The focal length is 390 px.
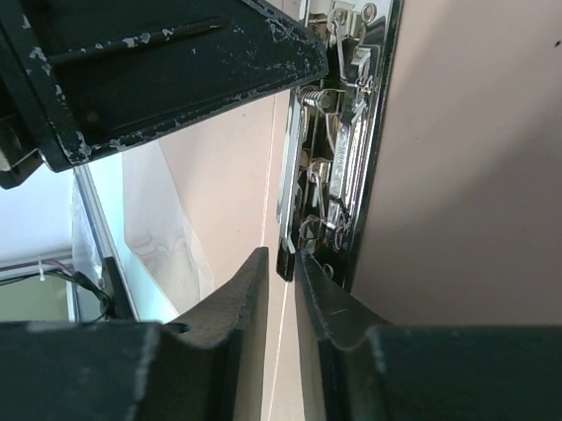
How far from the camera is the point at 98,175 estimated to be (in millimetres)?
462

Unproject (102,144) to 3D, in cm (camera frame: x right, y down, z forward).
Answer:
(-4.6, -1.7, 10.0)

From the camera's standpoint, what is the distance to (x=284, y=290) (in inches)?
7.25

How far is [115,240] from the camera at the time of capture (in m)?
0.440

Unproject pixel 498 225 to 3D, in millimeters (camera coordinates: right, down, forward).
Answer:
(58, 4, 103)

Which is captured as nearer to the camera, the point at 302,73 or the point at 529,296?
the point at 529,296

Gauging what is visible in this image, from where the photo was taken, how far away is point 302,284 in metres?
0.107

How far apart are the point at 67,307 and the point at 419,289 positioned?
0.810 meters

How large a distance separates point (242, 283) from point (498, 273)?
0.069 meters

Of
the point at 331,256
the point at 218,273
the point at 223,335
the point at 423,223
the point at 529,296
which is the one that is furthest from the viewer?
the point at 218,273

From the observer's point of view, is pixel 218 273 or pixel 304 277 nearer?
pixel 304 277

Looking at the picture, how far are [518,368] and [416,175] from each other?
95 mm

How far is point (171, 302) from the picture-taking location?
315mm

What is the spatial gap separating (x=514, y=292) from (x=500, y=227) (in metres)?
0.017

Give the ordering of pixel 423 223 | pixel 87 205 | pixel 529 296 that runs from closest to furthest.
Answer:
pixel 529 296 < pixel 423 223 < pixel 87 205

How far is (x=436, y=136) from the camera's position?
0.372ft

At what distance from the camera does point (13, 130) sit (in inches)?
3.47

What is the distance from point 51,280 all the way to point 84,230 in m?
0.224

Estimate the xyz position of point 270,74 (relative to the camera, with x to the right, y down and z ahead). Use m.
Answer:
(-0.003, -0.043, 0.123)

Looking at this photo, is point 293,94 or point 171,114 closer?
point 171,114

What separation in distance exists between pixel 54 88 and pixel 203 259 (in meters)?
0.175

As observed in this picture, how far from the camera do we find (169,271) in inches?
12.16

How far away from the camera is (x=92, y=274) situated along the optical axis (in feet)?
1.733
